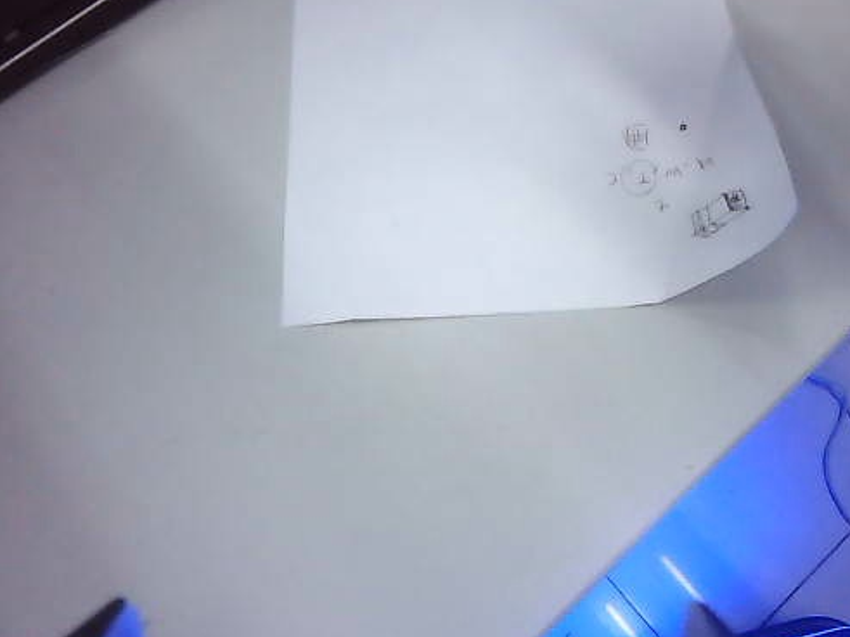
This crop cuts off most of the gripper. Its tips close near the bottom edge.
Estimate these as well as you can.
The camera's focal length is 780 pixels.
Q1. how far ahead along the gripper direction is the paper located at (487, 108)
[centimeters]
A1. 27.8

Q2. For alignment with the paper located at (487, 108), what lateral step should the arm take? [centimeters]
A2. right: 0.8

